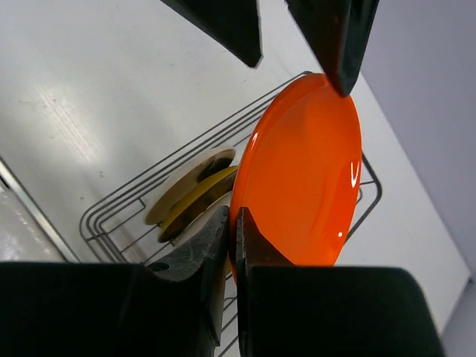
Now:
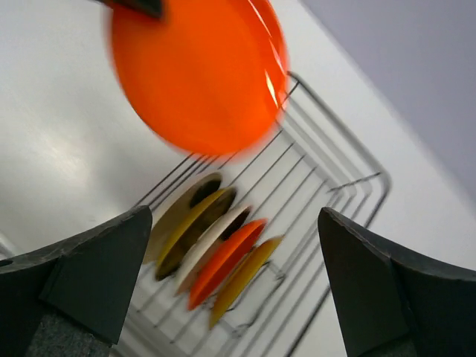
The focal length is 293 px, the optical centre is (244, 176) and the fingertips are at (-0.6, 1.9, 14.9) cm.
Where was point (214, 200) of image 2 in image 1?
[222, 178]
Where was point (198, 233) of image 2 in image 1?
[201, 207]
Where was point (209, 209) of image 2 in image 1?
[215, 186]
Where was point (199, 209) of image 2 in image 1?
[206, 185]
